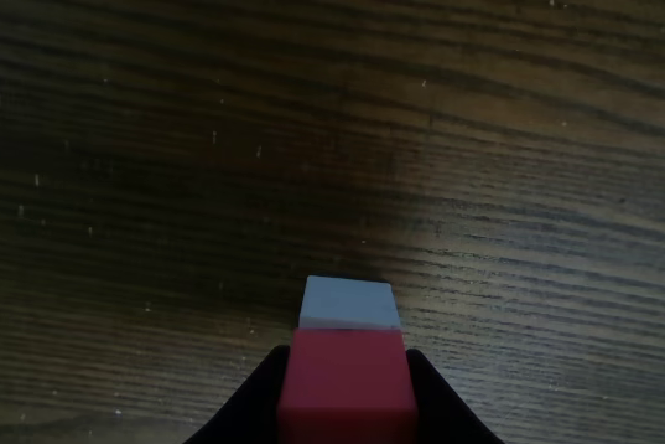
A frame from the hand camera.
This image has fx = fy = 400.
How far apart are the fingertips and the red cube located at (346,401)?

About 2.3 cm.

